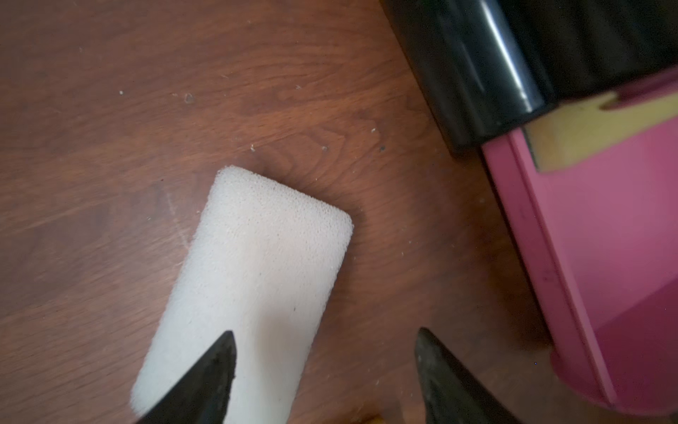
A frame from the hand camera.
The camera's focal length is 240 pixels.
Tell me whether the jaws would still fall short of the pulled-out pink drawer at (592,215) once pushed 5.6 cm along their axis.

yep

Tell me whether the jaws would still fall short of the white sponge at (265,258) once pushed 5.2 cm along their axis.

nope

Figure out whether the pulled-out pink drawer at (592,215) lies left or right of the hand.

The side of the gripper that the pulled-out pink drawer at (592,215) is on is the right.

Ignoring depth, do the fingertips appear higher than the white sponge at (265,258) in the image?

Nope.

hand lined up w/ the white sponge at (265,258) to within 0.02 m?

nope

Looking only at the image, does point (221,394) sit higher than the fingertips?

Nope.

